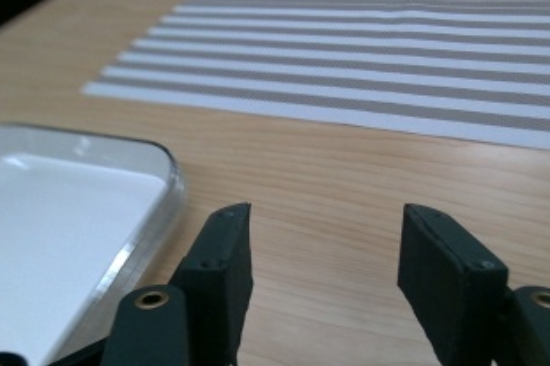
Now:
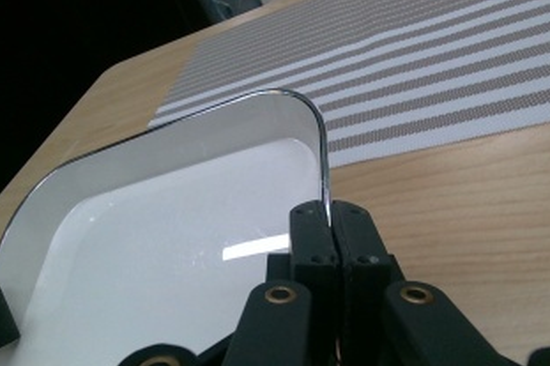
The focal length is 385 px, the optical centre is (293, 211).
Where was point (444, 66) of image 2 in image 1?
[459, 63]
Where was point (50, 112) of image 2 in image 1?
out of view
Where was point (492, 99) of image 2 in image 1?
[489, 109]
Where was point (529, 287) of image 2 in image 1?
hidden
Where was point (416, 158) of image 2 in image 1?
[399, 139]
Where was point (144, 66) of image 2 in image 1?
out of view
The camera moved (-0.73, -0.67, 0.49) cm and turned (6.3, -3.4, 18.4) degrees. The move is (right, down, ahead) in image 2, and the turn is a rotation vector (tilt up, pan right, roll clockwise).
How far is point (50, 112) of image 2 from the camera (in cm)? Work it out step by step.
In image 1: out of view, so can't triangulate
Depth ≈ 107.7 cm
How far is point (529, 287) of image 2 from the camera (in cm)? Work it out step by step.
In image 1: hidden, so can't triangulate
Depth ≈ 14.2 cm
